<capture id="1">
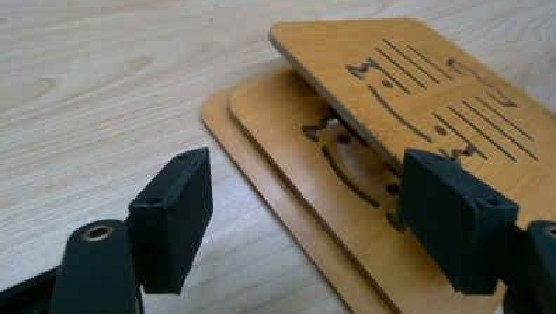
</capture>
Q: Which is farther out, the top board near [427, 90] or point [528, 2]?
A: point [528, 2]
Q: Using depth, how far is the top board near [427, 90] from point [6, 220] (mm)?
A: 198
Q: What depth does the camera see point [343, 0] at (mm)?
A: 231
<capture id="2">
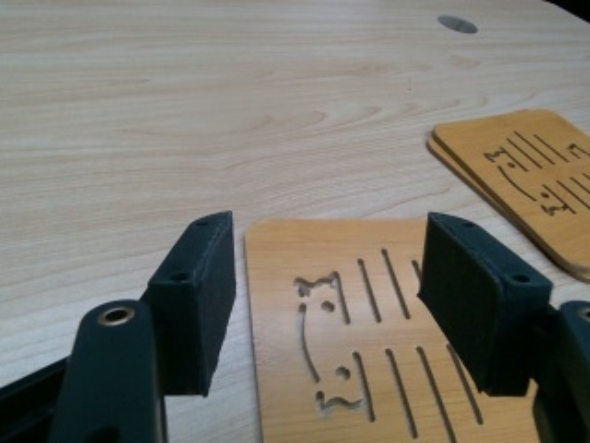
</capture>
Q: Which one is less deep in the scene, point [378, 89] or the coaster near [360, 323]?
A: coaster near [360, 323]
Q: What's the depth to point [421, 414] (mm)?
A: 159
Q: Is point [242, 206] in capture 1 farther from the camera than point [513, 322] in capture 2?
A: Yes.
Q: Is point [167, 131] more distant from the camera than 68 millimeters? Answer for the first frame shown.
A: Yes.
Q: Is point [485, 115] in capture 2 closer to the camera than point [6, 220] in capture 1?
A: No.
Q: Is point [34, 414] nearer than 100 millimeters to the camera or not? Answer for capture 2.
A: Yes.
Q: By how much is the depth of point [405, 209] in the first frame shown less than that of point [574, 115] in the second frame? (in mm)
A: 274
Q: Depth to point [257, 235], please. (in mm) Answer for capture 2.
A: 206
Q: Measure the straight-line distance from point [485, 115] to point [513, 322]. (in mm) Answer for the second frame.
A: 313
